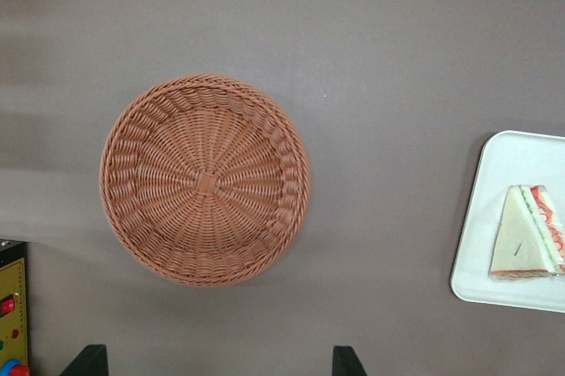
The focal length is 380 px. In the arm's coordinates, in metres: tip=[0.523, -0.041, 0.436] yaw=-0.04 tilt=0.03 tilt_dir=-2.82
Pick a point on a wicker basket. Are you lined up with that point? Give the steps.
Wicker basket: pixel (205, 174)
Where the gripper would land: (251, 214)
Gap right in the picture ≈ -0.065 m
Gap up in the picture ≈ 0.060 m
Picture right, in the arm's axes = (cos(yaw), sin(yaw)) = (cos(-0.04), sin(-0.04)) = (0.999, -0.040)
Picture up, in the arm's axes = (-sin(yaw), cos(yaw)) = (0.040, 0.999)
Move = gap right × picture right + gap up × picture up = -0.065 × (0.999, -0.040) + 0.060 × (0.040, 0.999) = (-0.063, 0.063) m
New position = tip + move = (0.523, -0.041) + (-0.063, 0.063) = (0.460, 0.022) m
Distance to move = √((-0.063)² + 0.063²) = 0.089 m
Lined up (within 0.02 m)? 0.089 ≥ 0.02, so no
